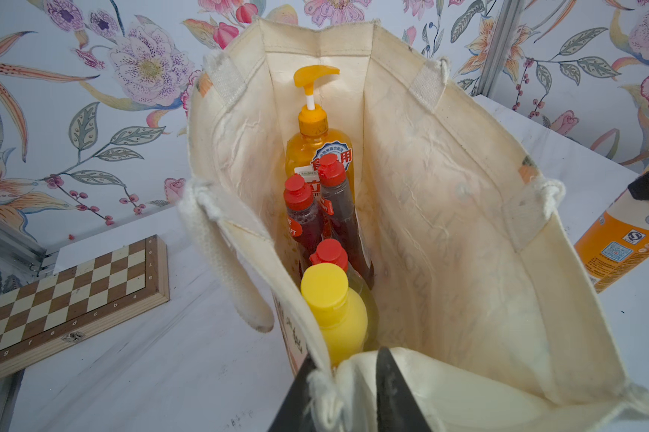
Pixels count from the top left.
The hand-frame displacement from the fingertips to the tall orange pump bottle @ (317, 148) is 39 mm to the left, 23 mm up and 243 mm forward.
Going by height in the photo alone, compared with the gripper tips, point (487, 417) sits lower.
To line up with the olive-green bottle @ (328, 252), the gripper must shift left.
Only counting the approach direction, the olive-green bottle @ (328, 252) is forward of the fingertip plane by 112 mm.
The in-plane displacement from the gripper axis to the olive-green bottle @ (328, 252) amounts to 18 mm to the left and 29 mm down.
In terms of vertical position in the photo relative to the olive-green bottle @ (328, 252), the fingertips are further down.
